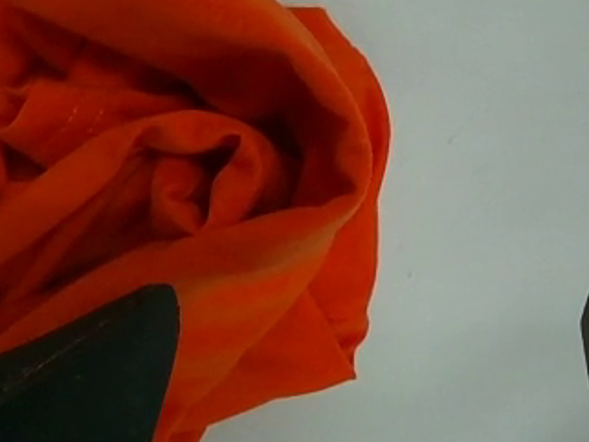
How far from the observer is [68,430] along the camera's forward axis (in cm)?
10.9

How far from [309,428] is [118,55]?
0.194 meters

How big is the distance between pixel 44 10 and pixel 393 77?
16.8 cm

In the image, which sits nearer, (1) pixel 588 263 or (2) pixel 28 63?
(2) pixel 28 63

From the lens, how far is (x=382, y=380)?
0.347 metres

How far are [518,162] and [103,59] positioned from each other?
0.807 feet

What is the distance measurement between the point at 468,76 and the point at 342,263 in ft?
0.397

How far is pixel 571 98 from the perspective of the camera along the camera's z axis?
0.393 m

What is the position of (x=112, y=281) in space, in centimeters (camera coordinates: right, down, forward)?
(-4.2, 1.4, 17.9)

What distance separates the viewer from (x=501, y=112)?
14.16 inches

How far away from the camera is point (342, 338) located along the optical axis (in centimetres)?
29.9

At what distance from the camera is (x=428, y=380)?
1.204ft

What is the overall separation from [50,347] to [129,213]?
0.091m

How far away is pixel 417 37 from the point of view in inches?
12.47

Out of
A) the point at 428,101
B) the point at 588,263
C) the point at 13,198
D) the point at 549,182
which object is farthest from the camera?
the point at 588,263

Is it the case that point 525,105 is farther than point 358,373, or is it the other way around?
point 525,105

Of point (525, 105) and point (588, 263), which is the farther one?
point (588, 263)

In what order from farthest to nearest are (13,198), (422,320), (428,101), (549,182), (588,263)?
(588,263) > (549,182) > (422,320) > (428,101) > (13,198)

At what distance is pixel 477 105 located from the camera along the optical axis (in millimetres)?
348

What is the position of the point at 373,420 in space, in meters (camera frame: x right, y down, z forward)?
(0.039, 0.098, 0.349)

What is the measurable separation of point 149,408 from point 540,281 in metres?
0.320

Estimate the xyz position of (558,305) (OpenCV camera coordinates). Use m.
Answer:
(0.163, 0.052, 0.427)

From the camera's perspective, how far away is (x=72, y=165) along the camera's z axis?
0.189 metres
